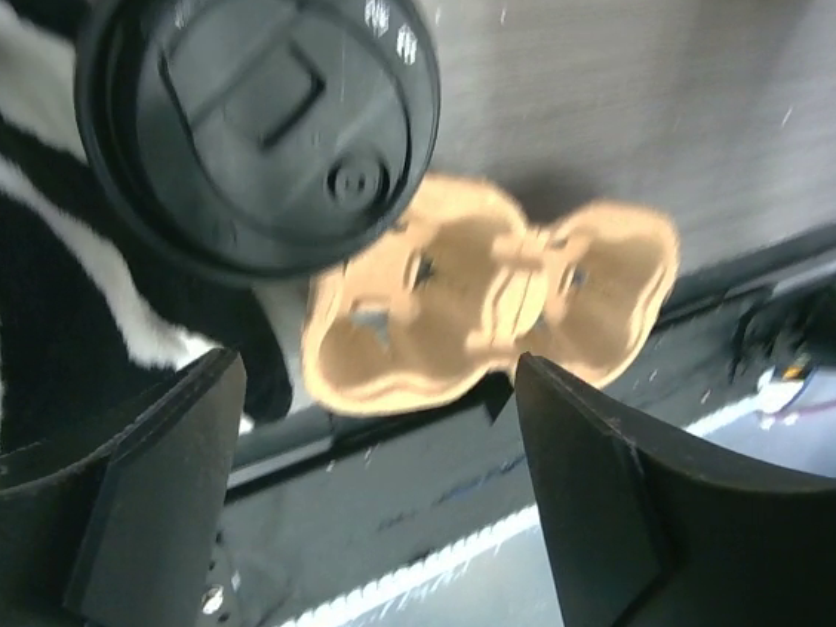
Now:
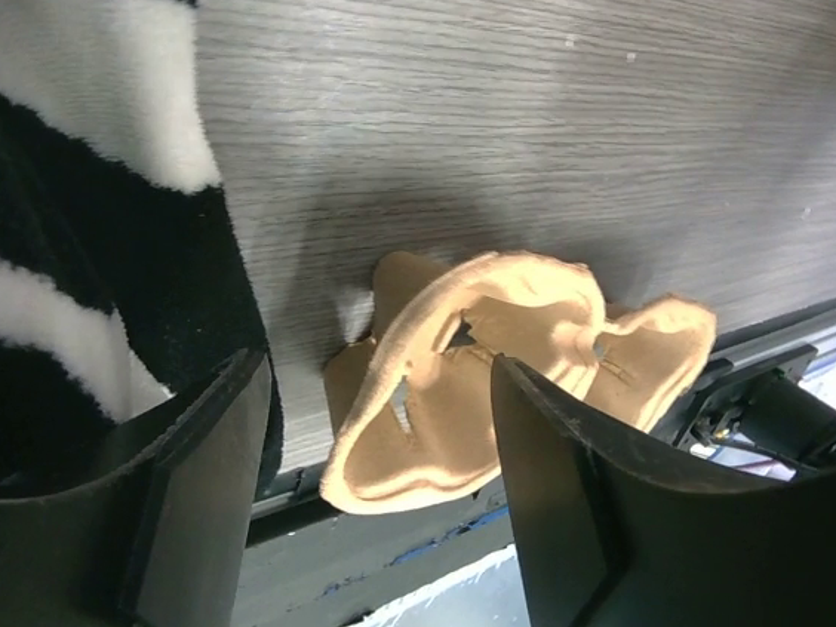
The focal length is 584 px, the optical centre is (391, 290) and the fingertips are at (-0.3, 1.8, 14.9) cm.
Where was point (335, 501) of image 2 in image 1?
[320, 397]
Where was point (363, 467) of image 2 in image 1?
[343, 372]
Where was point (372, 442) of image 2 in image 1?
[349, 353]
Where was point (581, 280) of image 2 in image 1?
[490, 192]
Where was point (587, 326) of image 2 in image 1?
[516, 236]
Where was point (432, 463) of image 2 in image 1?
[409, 369]
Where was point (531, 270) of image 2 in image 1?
[443, 188]
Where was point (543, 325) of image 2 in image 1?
[482, 243]
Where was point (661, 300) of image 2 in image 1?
[590, 205]
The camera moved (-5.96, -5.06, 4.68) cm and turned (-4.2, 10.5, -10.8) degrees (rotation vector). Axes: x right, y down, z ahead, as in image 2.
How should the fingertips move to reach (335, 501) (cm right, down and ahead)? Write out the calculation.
Same point in image 1: (320, 397)
Lens distortion: small
Without the rotation = (320, 397) rotated by (4.2, -10.5, 10.8) degrees = (194, 331)
Parallax in y = 331 − 501 = -170 px
Pixels from centre = 331 − 290 = 41 px
Depth = (focal length × move down − pixels from centre × move ahead) / parallax = (584 × (-5.06) − 41 × 4.68) / (-170) = (-2955.04 − 191.88) / (-170) = -3146.92 / (-170) = 18.5 cm
Right of the camera = (x − centre x) × depth / focal length = (335 − 391) × 18.5 / 584 = -1.8 cm
Down from the camera = (y − centre y) × depth / focal length = (501 − 290) × 18.5 / 584 = 6.7 cm
Offset = (right, down, depth) − fingertips = (-1.8, 6.7, 18.5) − (-0.3, 1.8, 14.9) = (-1.5, 4.9, 3.6) cm
Would closing now pinch that exact spot? no
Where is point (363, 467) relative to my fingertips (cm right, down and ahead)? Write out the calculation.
Same point in image 1: (343, 372)
Lens distortion: small
Without the rotation = (343, 372) rotated by (4.2, -10.5, 10.8) degrees = (223, 310)
Parallax in y = 310 − 467 = -157 px
Pixels from centre = 310 − 290 = 20 px
Depth = (focal length × move down − pixels from centre × move ahead) / parallax = (584 × (-5.06) − 20 × 4.68) / (-157) = (-2955.04 − 93.6) / (-157) = -3048.64 / (-157) = 19.4 cm
Right of the camera = (x − centre x) × depth / focal length = (363 − 391) × 19.4 / 584 = -0.9 cm
Down from the camera = (y − centre y) × depth / focal length = (467 − 290) × 19.4 / 584 = 5.9 cm
Offset = (right, down, depth) − fingertips = (-0.9, 5.9, 19.4) − (-0.3, 1.8, 14.9) = (-0.6, 4.1, 4.5) cm
Would closing now pinch that exact spot? no
